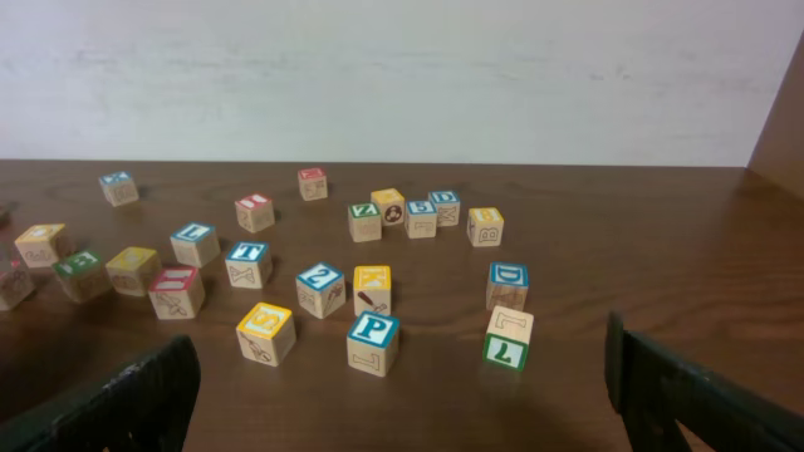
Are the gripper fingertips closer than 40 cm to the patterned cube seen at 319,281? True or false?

true

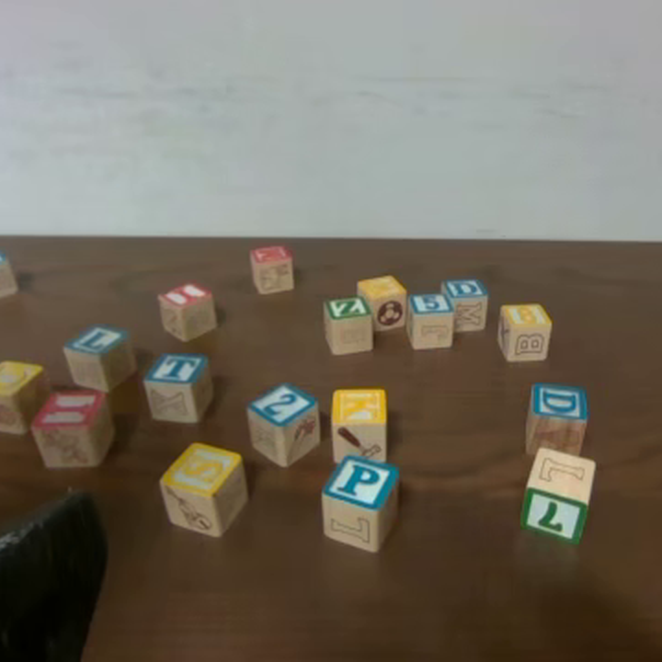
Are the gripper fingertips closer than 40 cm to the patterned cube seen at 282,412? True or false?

true

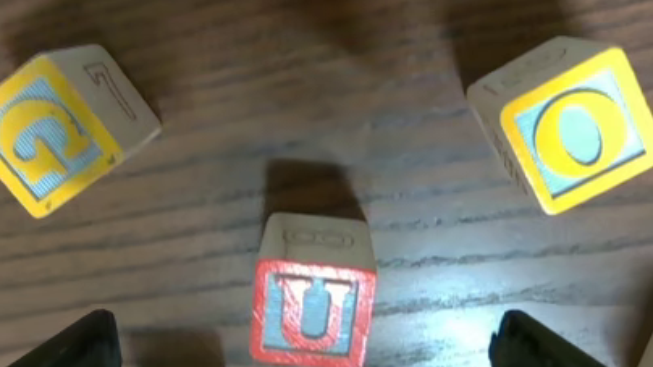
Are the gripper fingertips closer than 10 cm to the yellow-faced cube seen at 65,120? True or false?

true

